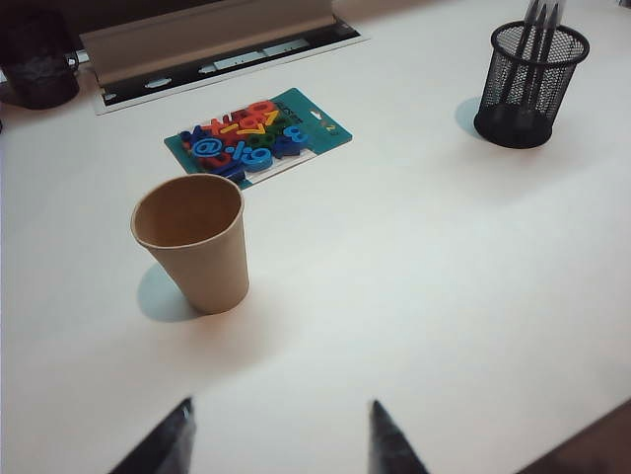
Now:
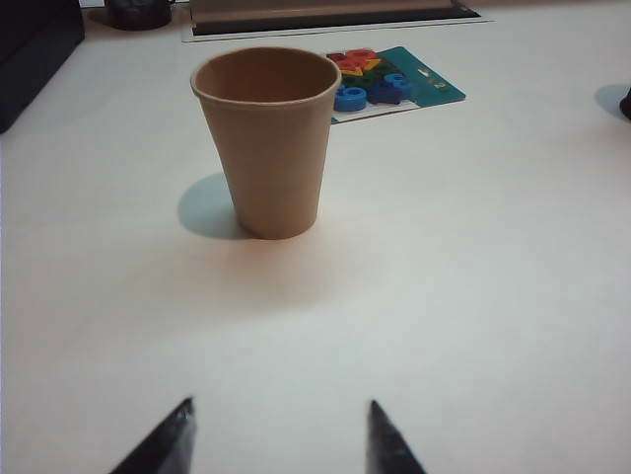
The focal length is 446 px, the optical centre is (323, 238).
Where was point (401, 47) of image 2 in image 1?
[294, 89]
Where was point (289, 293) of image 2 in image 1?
[240, 358]
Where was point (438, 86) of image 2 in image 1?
[329, 129]
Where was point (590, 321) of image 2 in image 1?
[448, 331]
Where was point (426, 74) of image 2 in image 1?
[318, 116]
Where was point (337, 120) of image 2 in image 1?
[251, 183]
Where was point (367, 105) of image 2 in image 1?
[273, 161]
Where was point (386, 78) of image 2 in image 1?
[285, 132]
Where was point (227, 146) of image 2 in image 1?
[170, 268]
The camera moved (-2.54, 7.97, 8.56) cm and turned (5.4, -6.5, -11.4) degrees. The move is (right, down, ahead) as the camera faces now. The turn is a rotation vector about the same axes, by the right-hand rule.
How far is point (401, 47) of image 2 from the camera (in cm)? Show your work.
Match in image 1: (294, 89)
Lens distortion: small
Without the rotation = (294, 89) rotated by (-5.4, 6.5, 11.4) degrees = (370, 136)
Shift in y = 136 - 47 = 89 px
Pixels from centre = 136 - 238 = -102 px
Depth = (focal length * move down - pixels from centre * move ahead) / shift = (446 * 7.97 - (-102) * 8.56) / 89 = (3554.62 - (-873.12)) / 89 = 4427.74 / 89 = 49.7 cm
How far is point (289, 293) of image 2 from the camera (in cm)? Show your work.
Match in image 1: (240, 358)
Lens distortion: small
Without the rotation = (240, 358) rotated by (-5.4, 6.5, 11.4) degrees = (263, 387)
Shift in y = 387 - 293 = 94 px
Pixels from centre = 387 - 238 = 149 px
Depth = (focal length * move down - pixels from centre * move ahead) / shift = (446 * 7.97 - 149 * 8.56) / 94 = (3554.62 - 1275.44) / 94 = 2279.18 / 94 = 24.2 cm
